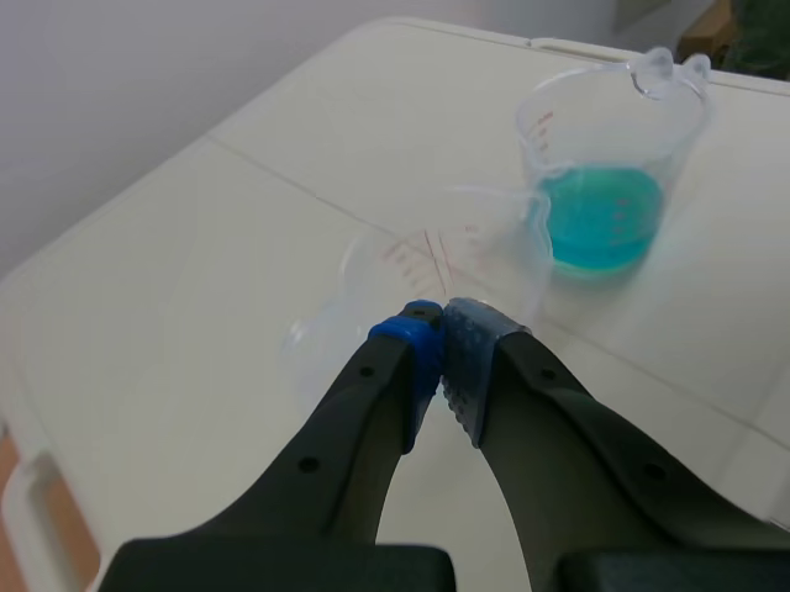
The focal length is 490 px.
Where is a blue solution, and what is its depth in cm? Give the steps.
Position in the image: (605, 216)
Endpoints: (549, 218), (659, 218)
Size in pixels = 659 − 549 = 110 px
Real size ≈ 6.3 cm
Depth = focal length × real size ÷ size in pixels = 490 × 6.3 ÷ 110 = 28.1 cm
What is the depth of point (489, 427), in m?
0.10
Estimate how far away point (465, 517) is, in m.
0.23
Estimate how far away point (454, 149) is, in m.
0.39
